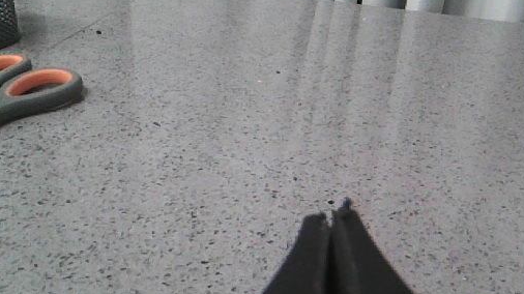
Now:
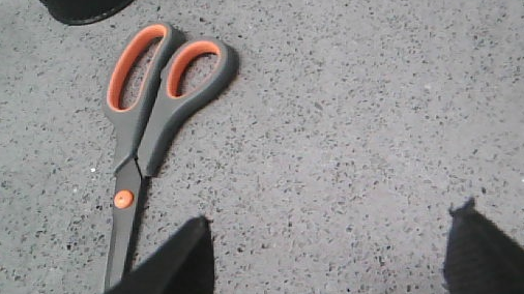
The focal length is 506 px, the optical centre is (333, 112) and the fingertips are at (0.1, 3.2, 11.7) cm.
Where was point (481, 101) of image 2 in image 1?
[300, 134]
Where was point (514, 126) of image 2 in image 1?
[324, 148]
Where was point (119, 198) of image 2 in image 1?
out of view
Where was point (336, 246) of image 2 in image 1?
[149, 204]
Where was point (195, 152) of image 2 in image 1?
[16, 139]
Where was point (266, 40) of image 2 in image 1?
[118, 86]
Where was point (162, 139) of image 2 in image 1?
out of view
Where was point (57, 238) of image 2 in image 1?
out of view
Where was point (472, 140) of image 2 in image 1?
[290, 152]
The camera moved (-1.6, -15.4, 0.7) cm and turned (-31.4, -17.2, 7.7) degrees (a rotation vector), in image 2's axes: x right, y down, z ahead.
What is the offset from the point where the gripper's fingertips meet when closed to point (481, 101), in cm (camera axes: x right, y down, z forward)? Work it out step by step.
Same point in image 1: (300, 134)
Lens distortion: small
Corrected for the turn = (300, 134) rotated by (31.4, 17.2, -7.7) degrees = (447, -179)
Parallax in y = -179 - 101 = -280 px
Pixels from centre = -179 - 112 = -291 px
Depth = (focal length * move down - pixels from centre * move ahead) / parallax = (506 * (-15.4) - (-291) * 0.7) / (-280) = (-7792.4 - (-203.7)) / (-280) = -7588.7 / (-280) = 27.1 cm
Right of the camera = (x - centre x) * depth / focal length = (481 - 333) * 27.1 / 506 = 7.9 cm
Down from the camera = (y - centre y) * depth / focal length = (101 - 112) * 27.1 / 506 = -0.6 cm
Offset = (right, down, depth) - fingertips = (7.9, -0.6, 27.1) - (0.1, 3.2, 11.7) = (7.8, -3.8, 15.4) cm
Between the fingers? no
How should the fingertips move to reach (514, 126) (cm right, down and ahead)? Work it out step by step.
Same point in image 1: (324, 148)
Lens distortion: small
Corrected for the turn = (324, 148) rotated by (31.4, 17.2, -7.7) degrees = (477, -167)
Parallax in y = -167 - 126 = -293 px
Pixels from centre = -167 - 112 = -279 px
Depth = (focal length * move down - pixels from centre * move ahead) / parallax = (506 * (-15.4) - (-279) * 0.7) / (-293) = (-7792.4 - (-195.3)) / (-293) = -7597.1 / (-293) = 25.9 cm
Right of the camera = (x - centre x) * depth / focal length = (514 - 333) * 25.9 / 506 = 9.3 cm
Down from the camera = (y - centre y) * depth / focal length = (126 - 112) * 25.9 / 506 = 0.7 cm
Offset = (right, down, depth) - fingertips = (9.3, 0.7, 25.9) - (0.1, 3.2, 11.7) = (9.2, -2.5, 14.2) cm
Between the fingers? no
